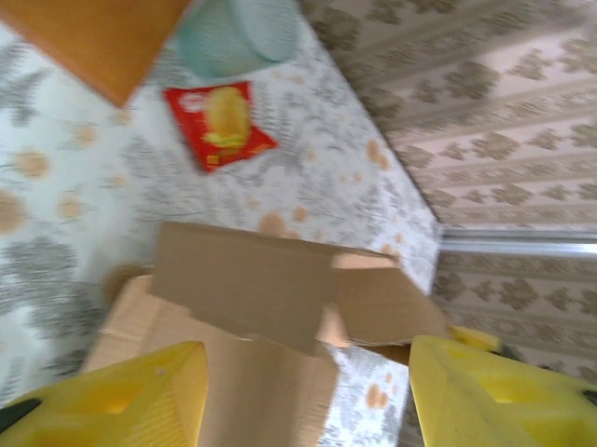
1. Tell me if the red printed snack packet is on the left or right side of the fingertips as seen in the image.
left
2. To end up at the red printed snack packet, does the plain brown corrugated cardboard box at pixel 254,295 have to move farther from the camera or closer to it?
farther
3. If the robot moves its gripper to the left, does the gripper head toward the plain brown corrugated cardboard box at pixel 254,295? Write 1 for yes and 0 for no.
1
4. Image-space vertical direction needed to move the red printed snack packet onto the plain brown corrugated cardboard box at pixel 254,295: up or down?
down
